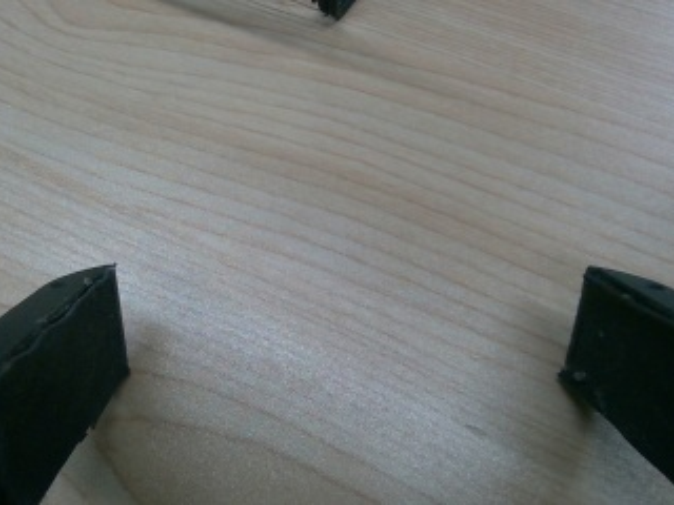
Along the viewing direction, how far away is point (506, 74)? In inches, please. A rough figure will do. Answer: 5 inches.
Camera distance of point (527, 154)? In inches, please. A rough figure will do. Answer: 5 inches.
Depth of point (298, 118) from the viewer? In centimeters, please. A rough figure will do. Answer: 12 centimeters.
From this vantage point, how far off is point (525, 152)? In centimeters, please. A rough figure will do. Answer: 12 centimeters.
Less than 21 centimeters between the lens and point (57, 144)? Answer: Yep.
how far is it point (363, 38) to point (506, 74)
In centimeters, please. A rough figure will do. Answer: 4 centimeters.
